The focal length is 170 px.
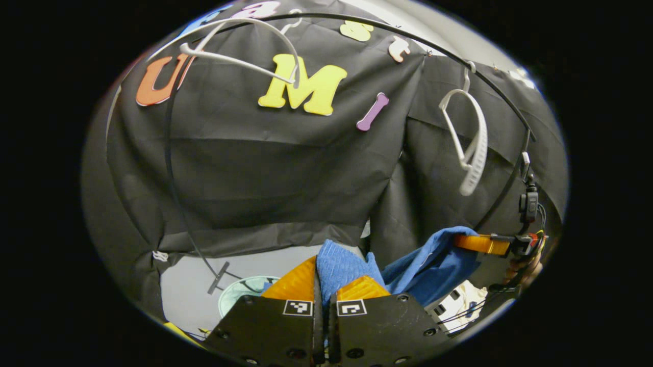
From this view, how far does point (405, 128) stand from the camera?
0.898 meters

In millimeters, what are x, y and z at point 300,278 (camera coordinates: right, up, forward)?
(-17, -76, 102)

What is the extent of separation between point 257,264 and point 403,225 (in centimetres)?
109.2

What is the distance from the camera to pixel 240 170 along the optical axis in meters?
0.618

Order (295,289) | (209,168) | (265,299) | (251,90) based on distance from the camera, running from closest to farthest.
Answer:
(265,299) < (295,289) < (251,90) < (209,168)

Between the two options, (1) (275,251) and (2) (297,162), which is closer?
(2) (297,162)

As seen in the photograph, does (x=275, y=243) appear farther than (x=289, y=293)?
Yes

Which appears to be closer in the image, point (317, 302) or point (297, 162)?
point (317, 302)

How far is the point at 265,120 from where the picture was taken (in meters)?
0.536

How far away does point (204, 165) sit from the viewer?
1.702ft

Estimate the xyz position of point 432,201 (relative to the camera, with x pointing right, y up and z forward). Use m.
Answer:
(0.650, -0.097, 0.820)

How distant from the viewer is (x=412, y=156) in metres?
0.912

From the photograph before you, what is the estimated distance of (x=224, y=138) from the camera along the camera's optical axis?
501 millimetres

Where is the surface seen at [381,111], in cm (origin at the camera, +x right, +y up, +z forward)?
(30.7, 45.9, 75.7)

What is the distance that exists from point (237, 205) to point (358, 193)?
0.721 m

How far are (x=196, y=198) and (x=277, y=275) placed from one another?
841mm

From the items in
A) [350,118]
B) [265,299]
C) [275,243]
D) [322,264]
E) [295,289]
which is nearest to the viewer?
[265,299]

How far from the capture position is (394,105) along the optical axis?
2.517 ft

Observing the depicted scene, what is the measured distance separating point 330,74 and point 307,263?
0.725 metres

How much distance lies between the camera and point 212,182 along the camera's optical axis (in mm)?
579

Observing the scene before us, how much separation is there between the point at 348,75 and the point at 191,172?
81.4cm

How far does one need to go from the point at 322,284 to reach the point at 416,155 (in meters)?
1.022

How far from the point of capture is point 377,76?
1.988ft
